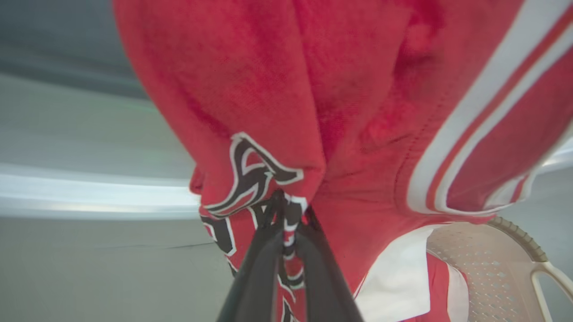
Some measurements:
Estimate depth: point (x=209, y=307).
(1) 7 in (2) 13 in (3) 28 in
Answer: 2
What's the range from the camera to point (x=398, y=262)?
(1) 4 in (2) 9 in
Answer: 2
Let me check the distance from point (x=369, y=282) to point (x=505, y=235).
(1) 5 in (2) 9 in
Answer: 1
